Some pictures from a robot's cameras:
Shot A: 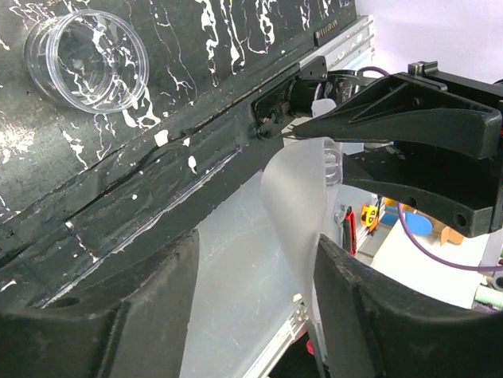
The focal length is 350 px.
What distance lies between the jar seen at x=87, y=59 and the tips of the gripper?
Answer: Around 287 millimeters, I'd say.
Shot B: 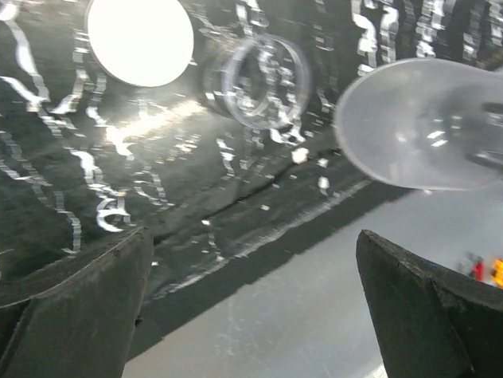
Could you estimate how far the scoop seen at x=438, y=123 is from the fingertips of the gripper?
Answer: Estimated at 94 millimeters.
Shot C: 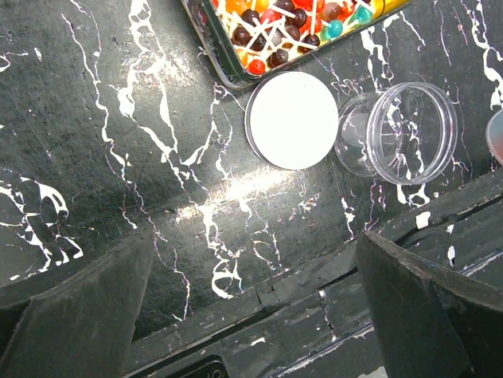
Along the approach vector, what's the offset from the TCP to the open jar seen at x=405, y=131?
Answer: Roughly 186 millimeters ahead of the tips.
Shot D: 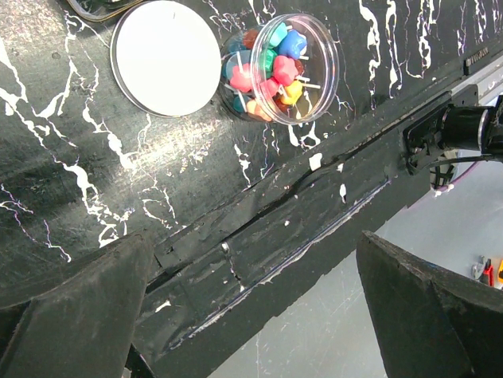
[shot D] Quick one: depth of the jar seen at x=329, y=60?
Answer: 286 millimeters from the camera.
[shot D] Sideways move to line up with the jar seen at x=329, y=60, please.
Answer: I'd say 61 millimeters right.
